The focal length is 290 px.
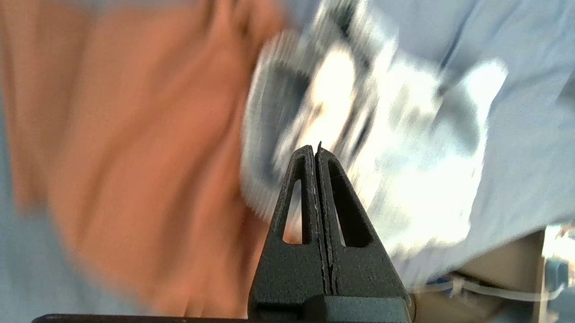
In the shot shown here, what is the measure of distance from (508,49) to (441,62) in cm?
18.5

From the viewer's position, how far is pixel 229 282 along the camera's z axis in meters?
0.216

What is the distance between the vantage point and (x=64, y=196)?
163 millimetres

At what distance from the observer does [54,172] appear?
0.159 m

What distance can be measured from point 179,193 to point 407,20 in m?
0.334

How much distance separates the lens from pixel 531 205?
2.235 feet

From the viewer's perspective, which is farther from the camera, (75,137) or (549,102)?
(549,102)

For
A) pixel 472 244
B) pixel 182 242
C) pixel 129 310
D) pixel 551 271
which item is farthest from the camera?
pixel 551 271

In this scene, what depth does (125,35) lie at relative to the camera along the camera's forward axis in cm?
16.8

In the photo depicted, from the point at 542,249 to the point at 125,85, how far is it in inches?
54.91

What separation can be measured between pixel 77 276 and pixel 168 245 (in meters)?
0.081

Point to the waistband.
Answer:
(341, 103)

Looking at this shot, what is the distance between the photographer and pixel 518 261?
1.130 m

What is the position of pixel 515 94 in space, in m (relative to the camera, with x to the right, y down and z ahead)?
(0.413, -0.128, 0.525)

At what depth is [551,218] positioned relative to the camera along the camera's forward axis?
2.581 ft

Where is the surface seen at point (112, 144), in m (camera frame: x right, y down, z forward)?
(-0.102, -0.012, 0.170)

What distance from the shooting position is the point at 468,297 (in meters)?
1.302

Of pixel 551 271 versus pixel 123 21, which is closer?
pixel 123 21
